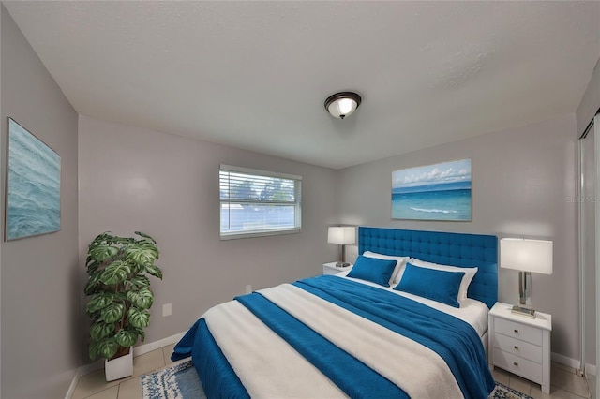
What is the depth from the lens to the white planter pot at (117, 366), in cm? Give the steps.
Edge pixels: (132, 346), (106, 381)
Actual size parallel to the image plane ≈ 37.7 cm
Apparent size = sqrt((132 - 106)^2 + (381 - 346)^2) = 44 px
Focal length ≈ 230 px
Depth = focal length * actual size / apparent size = 230 * 37.7 / 44 = 197.1 cm
